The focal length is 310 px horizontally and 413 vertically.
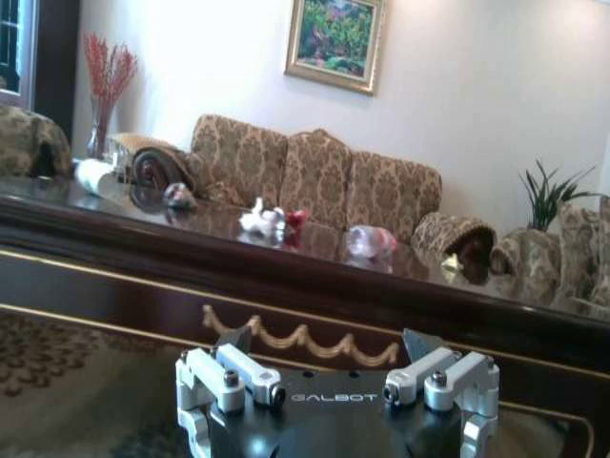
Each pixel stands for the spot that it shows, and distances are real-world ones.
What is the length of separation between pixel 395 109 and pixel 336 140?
0.629 m

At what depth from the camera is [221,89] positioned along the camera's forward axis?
2712mm

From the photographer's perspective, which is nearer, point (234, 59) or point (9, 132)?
point (9, 132)

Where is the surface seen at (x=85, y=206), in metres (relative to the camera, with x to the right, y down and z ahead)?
(-0.488, -0.043, 0.669)

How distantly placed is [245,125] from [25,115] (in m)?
1.386

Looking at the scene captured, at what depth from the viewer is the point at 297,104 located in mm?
2739

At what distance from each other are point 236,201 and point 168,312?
148.0cm

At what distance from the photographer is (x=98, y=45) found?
2.445m

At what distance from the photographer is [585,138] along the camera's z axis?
111.57 inches

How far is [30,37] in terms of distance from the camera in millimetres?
2252

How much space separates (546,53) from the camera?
9.110 ft

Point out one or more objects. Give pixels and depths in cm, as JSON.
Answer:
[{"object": "wad", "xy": [260, 219], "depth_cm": 80.0}]

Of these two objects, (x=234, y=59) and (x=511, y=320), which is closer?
(x=511, y=320)

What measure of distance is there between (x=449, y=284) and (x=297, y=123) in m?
2.228

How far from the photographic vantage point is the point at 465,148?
110.32 inches

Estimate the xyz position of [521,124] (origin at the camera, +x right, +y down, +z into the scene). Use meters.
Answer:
(1.939, -0.738, 2.807)

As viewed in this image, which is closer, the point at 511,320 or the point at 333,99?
the point at 511,320

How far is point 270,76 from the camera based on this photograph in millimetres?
2719
